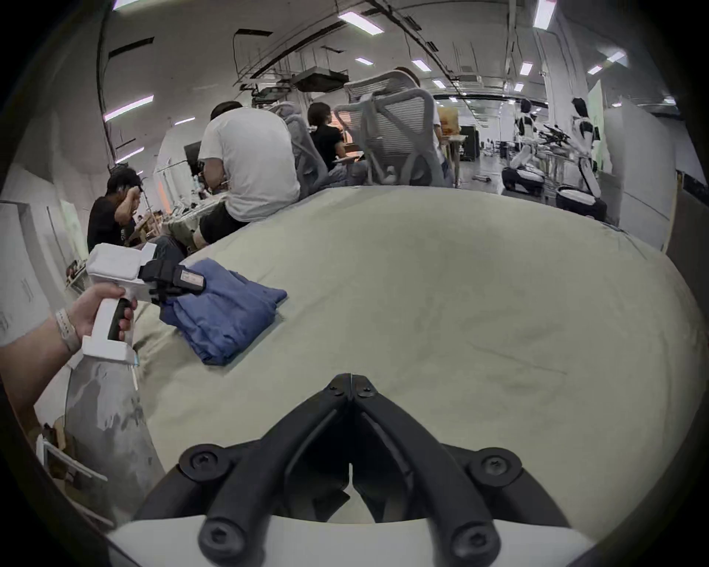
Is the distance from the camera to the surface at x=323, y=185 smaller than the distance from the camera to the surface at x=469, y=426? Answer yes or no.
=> No.
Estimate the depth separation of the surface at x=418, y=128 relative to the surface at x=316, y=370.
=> Approx. 51.8 cm.
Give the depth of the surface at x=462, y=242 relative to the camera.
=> Approx. 41.1 cm.
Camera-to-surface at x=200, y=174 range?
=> Approx. 378.2 cm.
